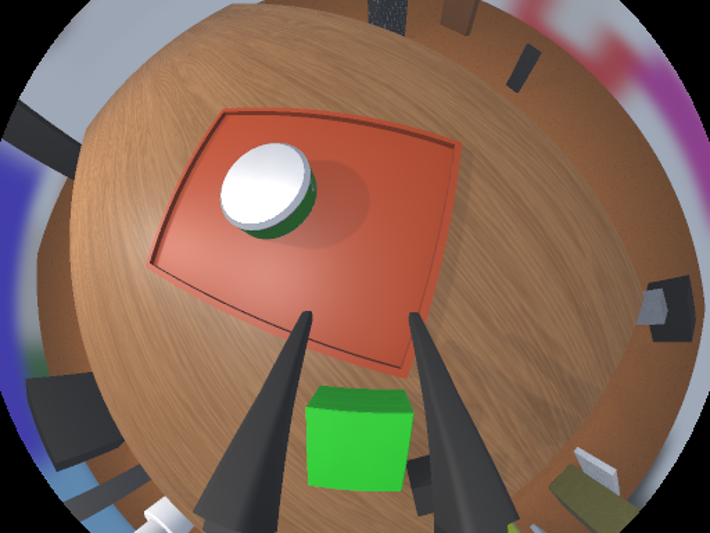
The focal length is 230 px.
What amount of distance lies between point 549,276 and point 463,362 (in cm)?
12.7

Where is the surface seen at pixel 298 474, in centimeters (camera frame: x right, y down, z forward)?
(-5.6, 20.5, 16.2)

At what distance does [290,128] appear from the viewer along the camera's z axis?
8.71 inches

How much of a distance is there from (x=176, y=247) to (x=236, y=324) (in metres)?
0.116

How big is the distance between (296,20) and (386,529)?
865 millimetres

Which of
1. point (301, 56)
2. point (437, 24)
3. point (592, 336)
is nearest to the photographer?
point (592, 336)

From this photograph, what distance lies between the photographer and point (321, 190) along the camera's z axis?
0.671ft

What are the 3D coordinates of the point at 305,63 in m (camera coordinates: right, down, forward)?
(-0.073, -0.302, 0.250)

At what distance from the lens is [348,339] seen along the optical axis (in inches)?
7.13

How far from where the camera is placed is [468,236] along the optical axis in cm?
19.2

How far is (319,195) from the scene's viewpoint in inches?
8.03

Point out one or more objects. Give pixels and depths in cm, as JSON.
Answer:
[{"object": "tray", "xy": [340, 244], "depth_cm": 19.5}, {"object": "box", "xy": [358, 439], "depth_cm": 12.6}, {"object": "can", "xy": [269, 190], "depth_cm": 17.0}]

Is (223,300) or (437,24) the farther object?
(437,24)

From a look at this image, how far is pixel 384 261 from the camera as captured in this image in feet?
0.623

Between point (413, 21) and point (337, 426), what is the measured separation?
2748mm

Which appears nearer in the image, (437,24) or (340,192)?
(340,192)

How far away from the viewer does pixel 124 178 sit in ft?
0.805

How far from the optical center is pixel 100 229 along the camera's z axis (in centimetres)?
23.3
